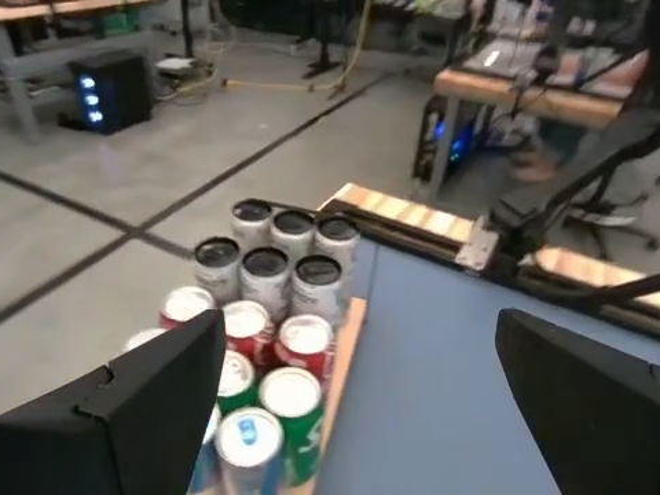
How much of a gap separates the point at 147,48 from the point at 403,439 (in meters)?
3.228

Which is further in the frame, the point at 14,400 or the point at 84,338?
the point at 84,338

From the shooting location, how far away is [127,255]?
204.8cm

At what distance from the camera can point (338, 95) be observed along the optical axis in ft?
12.593

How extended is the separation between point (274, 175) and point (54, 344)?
151.0 cm

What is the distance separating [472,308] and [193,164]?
2.388 m

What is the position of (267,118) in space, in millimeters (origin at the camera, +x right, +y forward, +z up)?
(-481, 3402, 983)

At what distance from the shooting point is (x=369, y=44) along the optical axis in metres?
4.471

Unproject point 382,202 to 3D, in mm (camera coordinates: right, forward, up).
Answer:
(122, 1037, 103)

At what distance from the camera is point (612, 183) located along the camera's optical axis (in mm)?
2786

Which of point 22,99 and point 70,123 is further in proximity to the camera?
point 70,123

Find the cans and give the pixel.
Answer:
(268,343)

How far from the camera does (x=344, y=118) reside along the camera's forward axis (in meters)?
3.458

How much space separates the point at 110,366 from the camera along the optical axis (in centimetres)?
7.4

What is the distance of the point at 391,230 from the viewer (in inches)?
37.37

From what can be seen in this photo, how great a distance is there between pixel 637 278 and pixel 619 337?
16.0 centimetres

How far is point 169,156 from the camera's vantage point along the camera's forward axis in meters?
2.863
